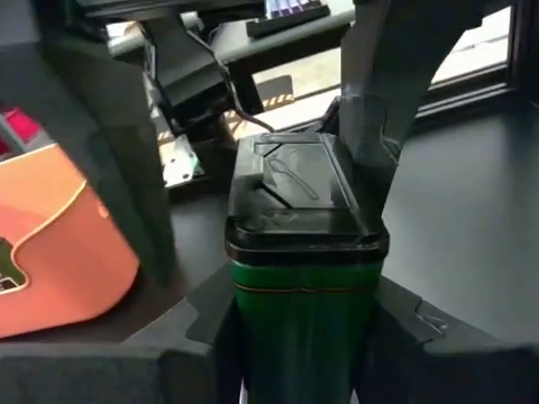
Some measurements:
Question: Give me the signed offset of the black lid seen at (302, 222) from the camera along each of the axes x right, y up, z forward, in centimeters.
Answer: (0.9, -0.3, 7.2)

